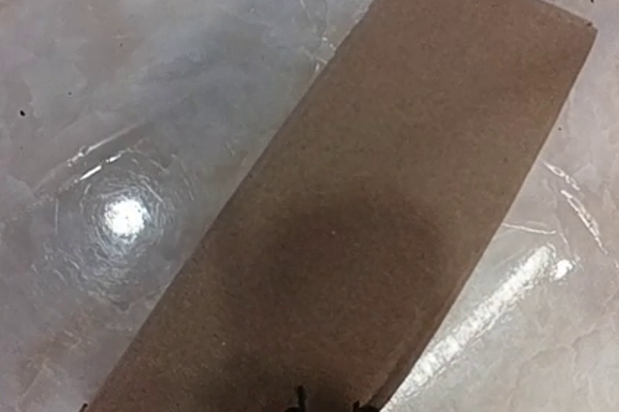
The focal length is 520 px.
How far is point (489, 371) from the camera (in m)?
0.210
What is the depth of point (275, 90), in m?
0.213
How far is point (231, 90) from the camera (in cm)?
20.9
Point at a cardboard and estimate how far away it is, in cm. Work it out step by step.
Location: (330, 267)
Endpoints: (222, 211), (421, 351)
Size in pixels = sqrt((421 - 222)**2 + (351 - 211)**2) = 243 px
Physical size ~ 5.1 cm
Depth = focal length * physical size / size in pixels = 520 * 5.1 / 243 = 10.9 cm
